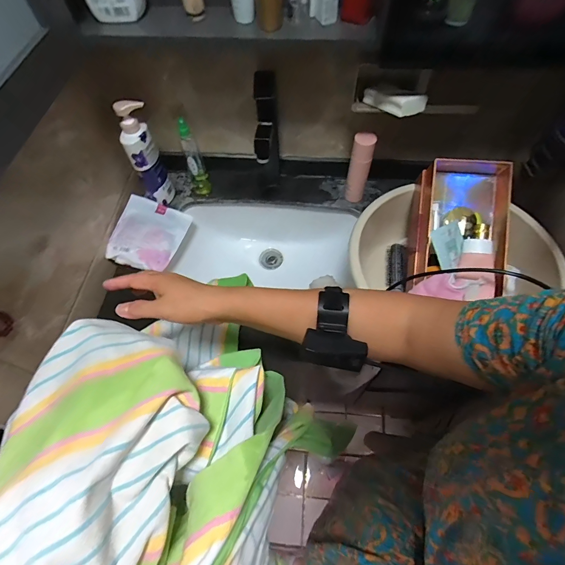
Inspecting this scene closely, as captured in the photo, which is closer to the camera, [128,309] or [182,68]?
[128,309]

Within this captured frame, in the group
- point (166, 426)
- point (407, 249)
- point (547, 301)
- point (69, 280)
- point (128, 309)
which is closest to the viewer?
point (547, 301)

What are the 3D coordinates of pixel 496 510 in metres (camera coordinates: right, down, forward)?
(0.152, 0.162, 0.236)

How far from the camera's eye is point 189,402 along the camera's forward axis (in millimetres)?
321

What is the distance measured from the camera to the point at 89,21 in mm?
555

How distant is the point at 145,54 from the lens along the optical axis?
2.214 feet

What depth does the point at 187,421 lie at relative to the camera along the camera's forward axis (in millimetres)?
300

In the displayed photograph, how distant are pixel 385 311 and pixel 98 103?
72.9cm

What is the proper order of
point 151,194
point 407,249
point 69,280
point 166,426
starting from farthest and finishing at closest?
point 151,194 → point 407,249 → point 69,280 → point 166,426

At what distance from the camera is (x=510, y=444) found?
253 mm

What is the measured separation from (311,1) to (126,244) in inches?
23.12

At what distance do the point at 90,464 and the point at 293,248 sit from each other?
2.497ft

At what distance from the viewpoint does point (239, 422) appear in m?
0.355

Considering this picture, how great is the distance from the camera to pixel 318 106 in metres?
0.708

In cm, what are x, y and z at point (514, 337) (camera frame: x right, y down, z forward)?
(18.5, 4.4, 26.5)

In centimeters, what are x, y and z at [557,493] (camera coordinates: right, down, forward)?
(16.9, 13.0, 20.5)

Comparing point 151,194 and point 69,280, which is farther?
point 151,194

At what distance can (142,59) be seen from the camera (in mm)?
683

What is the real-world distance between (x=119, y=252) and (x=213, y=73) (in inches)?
17.21

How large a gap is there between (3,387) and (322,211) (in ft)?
2.371

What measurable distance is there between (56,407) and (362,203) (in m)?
0.745

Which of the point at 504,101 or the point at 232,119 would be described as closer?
the point at 504,101

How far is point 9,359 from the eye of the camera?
1.747 feet
